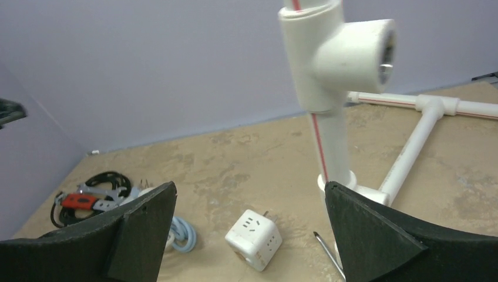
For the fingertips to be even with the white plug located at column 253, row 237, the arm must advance 64mm.
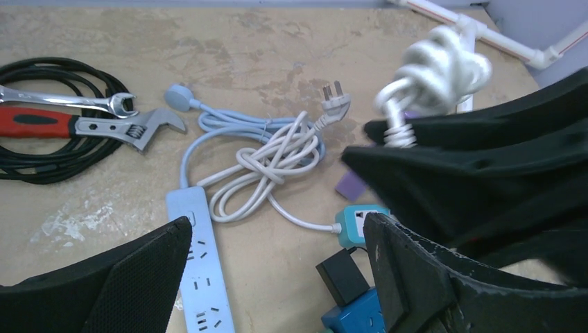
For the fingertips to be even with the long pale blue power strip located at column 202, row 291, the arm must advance 29mm.
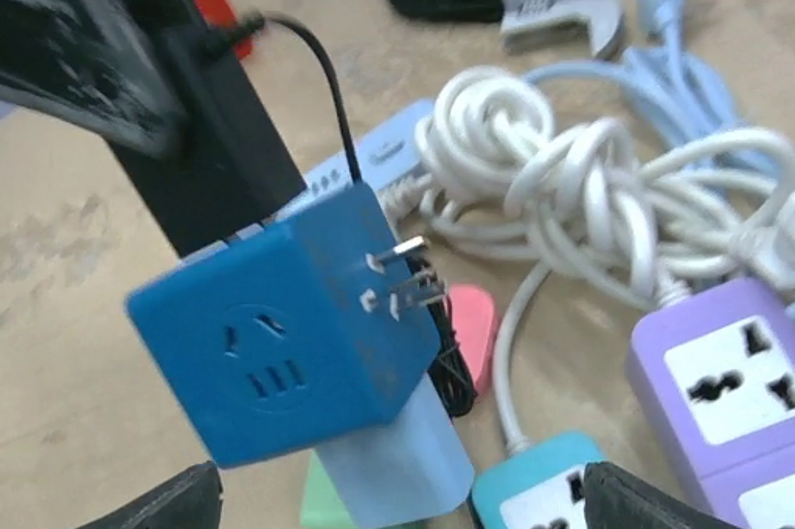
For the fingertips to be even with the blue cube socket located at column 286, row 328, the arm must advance 41mm.
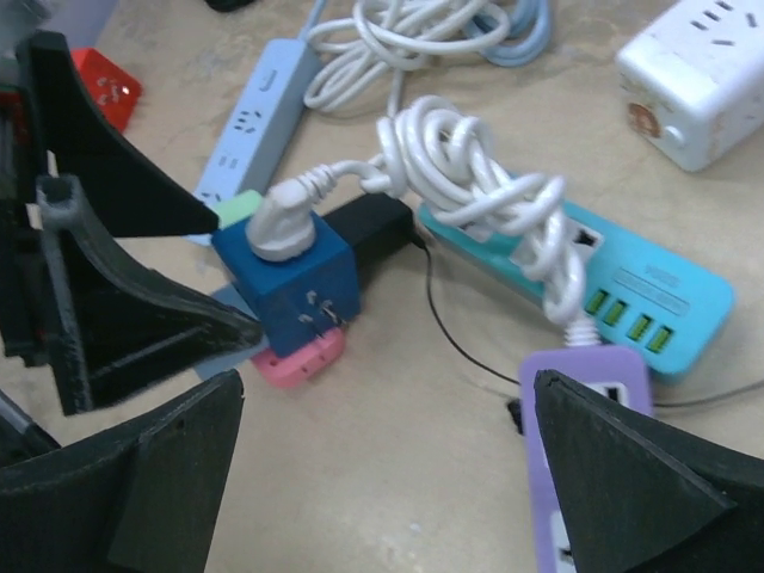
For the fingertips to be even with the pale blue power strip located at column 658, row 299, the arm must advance 71mm.
